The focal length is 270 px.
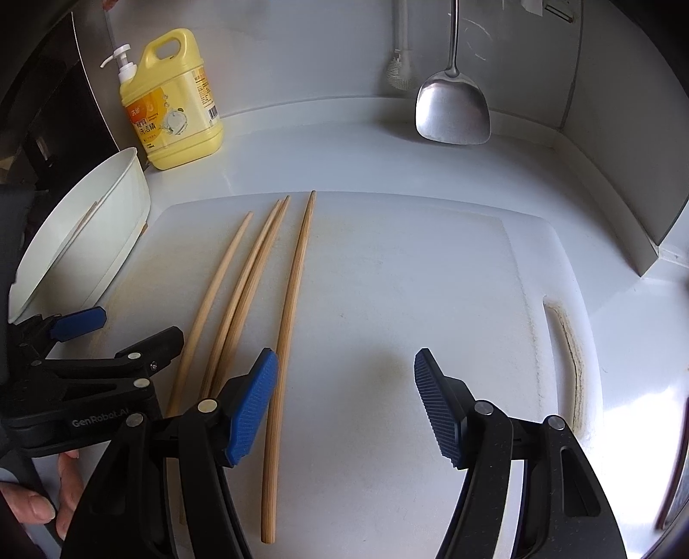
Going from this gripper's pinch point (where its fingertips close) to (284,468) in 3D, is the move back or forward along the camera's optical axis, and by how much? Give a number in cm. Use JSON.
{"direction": "back", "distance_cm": 2.6}

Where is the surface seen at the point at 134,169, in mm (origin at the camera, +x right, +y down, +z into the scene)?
(-232, -136, 196)

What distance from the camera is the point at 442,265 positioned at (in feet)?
0.53

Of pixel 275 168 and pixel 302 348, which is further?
pixel 275 168

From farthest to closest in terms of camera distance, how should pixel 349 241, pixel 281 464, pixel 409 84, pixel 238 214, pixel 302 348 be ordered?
pixel 409 84
pixel 238 214
pixel 349 241
pixel 302 348
pixel 281 464

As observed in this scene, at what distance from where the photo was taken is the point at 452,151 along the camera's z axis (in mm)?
264

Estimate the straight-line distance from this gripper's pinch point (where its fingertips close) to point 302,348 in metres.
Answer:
0.03

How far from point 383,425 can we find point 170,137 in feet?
1.40

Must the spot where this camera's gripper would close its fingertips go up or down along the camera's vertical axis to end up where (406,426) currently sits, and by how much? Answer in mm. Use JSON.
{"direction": "down", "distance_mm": 26}

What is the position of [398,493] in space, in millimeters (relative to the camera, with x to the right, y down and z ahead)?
(24, 92, 94)

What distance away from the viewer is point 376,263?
0.539 feet

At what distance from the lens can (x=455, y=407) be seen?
73mm

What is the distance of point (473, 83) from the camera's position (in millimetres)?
212

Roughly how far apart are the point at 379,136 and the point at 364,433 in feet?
1.06

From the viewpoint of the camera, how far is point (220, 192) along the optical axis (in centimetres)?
24.8

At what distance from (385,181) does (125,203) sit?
0.865 feet

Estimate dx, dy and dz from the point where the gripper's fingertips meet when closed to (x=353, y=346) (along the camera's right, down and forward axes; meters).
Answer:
(0.003, -0.009, 0.007)

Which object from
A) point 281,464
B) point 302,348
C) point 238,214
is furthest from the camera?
point 238,214

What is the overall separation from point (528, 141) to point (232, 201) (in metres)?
0.43

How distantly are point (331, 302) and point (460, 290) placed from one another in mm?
77

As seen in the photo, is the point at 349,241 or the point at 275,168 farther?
the point at 275,168

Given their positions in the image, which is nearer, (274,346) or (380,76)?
(274,346)

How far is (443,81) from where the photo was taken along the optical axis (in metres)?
0.21

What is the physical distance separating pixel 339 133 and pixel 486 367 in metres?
0.32

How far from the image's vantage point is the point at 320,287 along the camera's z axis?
0.517 feet

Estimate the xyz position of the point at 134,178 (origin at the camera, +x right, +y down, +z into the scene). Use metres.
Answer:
(-0.230, -0.125, 0.198)

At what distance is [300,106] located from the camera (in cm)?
31.2
